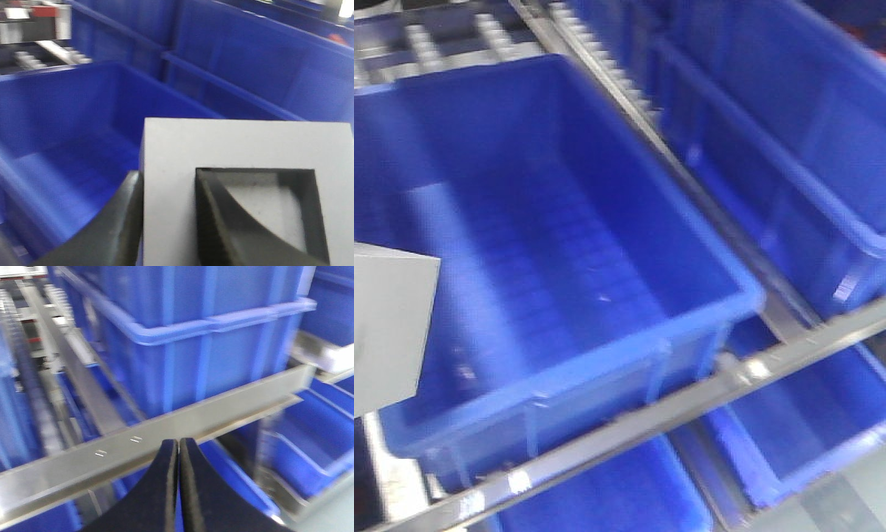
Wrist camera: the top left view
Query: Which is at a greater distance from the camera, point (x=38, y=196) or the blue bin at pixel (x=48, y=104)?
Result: The blue bin at pixel (x=48, y=104)
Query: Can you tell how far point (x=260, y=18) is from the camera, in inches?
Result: ~23.3 in
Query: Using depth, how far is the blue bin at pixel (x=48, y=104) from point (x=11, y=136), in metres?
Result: ~0.090 m
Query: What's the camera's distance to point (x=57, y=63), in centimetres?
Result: ~96.5 cm
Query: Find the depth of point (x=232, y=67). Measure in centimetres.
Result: ~67.6 cm
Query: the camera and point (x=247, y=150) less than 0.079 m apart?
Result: No
